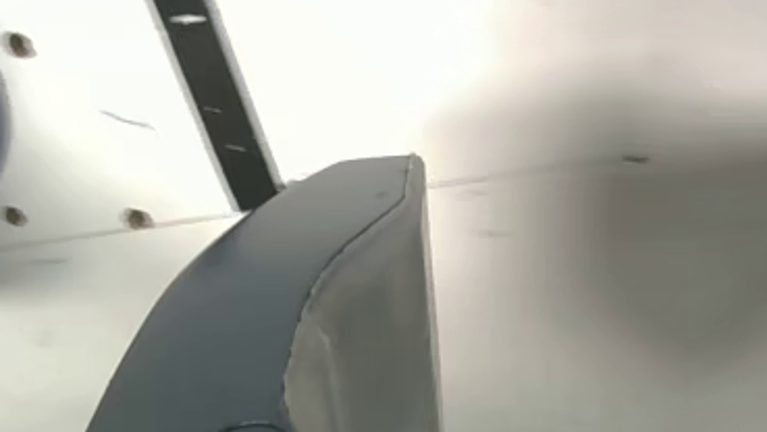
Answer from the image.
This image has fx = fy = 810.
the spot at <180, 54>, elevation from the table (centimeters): 0
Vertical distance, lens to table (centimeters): 24
